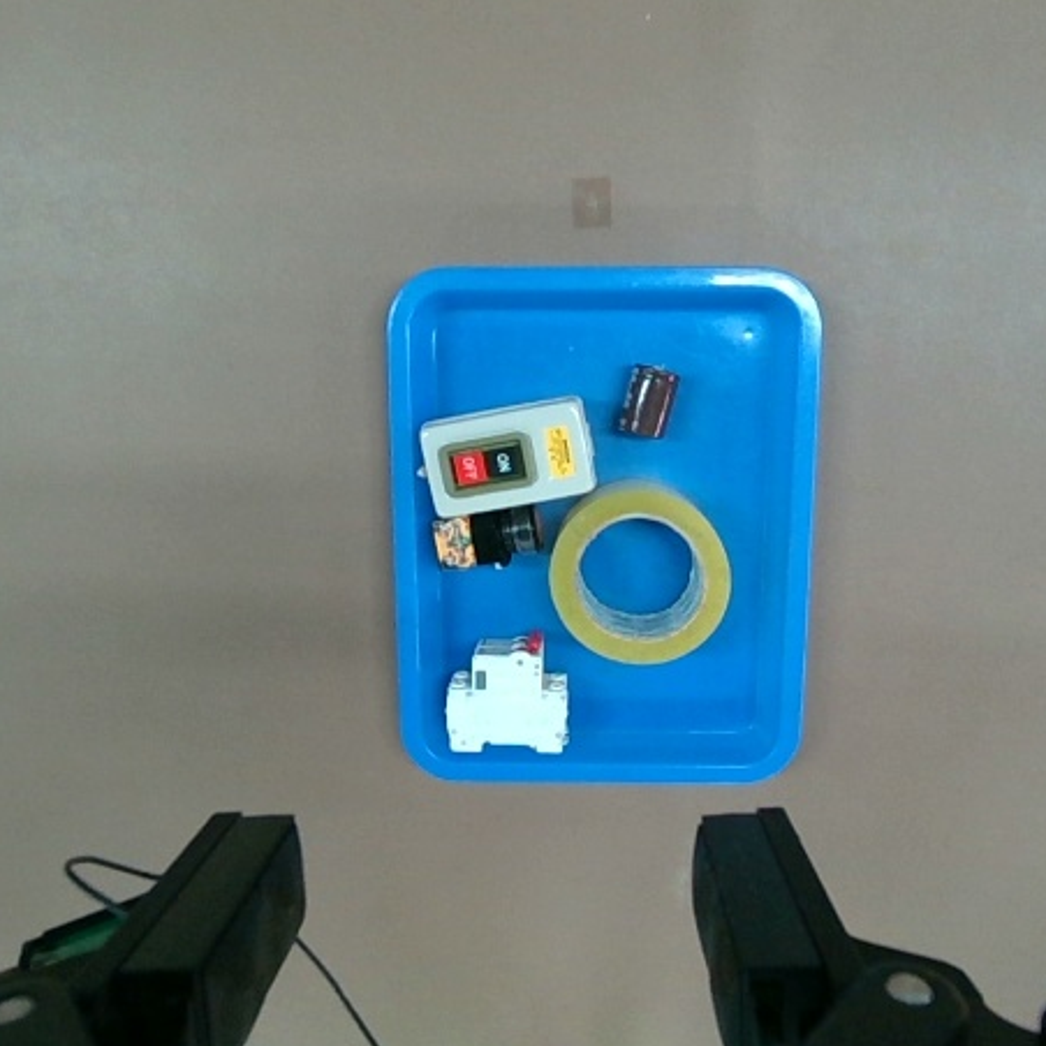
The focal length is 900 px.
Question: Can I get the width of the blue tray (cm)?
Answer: about 26.2 cm

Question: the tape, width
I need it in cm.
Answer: about 11.0 cm

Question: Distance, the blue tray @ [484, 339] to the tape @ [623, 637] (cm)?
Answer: about 20.9 cm

